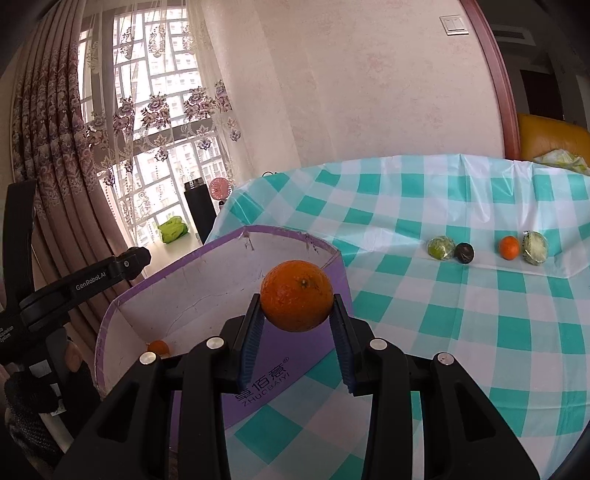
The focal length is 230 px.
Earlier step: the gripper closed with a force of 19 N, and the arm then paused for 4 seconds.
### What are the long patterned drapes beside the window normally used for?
Blocking light and giving privacy

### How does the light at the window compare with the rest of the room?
The window is much brighter

### For my depth test, please say which of the checked tablecloth at pixel (443, 295) and the spot at pixel (156, 223) is the farther object.
the spot at pixel (156, 223)

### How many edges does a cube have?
Twelve

### Which one is closer up, the spot at pixel (118, 166) or the spot at pixel (418, 276)?
the spot at pixel (418, 276)

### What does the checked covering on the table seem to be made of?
It seems to be made of thin, shiny plastic.

### Distance from the checked tablecloth at pixel (443, 295) to the spot at pixel (280, 57) (cm)?
around 103.0 centimetres

### distance camera the dark fruit at pixel (464, 253)
Give it in cm.
around 31.9 centimetres

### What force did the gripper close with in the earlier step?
The gripper closed with a force of 19 N.

